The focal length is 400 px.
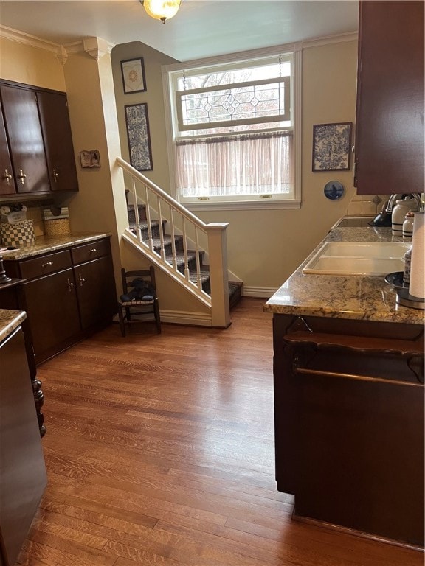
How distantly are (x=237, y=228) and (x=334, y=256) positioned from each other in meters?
2.35

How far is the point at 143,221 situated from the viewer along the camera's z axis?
4.70 meters

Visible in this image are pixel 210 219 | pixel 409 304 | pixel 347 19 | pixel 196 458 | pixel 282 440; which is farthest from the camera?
pixel 210 219

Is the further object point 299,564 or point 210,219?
point 210,219

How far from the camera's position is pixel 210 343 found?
3.45 m

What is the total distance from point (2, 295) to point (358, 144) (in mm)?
1773

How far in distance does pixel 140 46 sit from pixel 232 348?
353 centimetres

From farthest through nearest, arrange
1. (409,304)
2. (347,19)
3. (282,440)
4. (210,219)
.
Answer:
1. (210,219)
2. (347,19)
3. (282,440)
4. (409,304)

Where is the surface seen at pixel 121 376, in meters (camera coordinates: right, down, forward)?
(-0.67, 0.69, 2.93)

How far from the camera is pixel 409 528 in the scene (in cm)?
147

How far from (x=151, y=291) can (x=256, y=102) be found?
2.31 meters

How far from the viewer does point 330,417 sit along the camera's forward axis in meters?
1.48

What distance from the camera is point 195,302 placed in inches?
150

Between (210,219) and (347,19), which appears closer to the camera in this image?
(347,19)

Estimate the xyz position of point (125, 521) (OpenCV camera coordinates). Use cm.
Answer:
(-37, 101, 169)

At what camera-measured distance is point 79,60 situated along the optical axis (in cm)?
354

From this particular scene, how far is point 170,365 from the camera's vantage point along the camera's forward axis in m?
3.05

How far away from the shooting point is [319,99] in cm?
394

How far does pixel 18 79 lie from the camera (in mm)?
3271

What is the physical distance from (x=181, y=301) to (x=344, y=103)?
2.49m

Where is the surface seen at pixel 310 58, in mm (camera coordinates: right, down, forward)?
(953, -2190, 3871)

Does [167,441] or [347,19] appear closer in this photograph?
[167,441]

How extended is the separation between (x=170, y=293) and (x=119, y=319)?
57 cm
